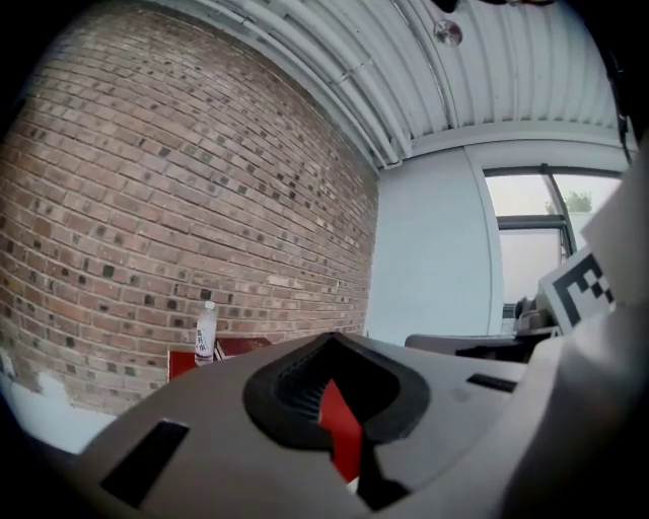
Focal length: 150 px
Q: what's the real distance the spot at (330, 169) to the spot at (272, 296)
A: 0.959 m.
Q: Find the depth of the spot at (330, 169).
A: 1.048 m.
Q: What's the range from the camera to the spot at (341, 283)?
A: 1.123 m.
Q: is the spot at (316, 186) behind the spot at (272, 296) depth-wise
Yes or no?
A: Yes.
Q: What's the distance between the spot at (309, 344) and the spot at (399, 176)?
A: 1.993 m.
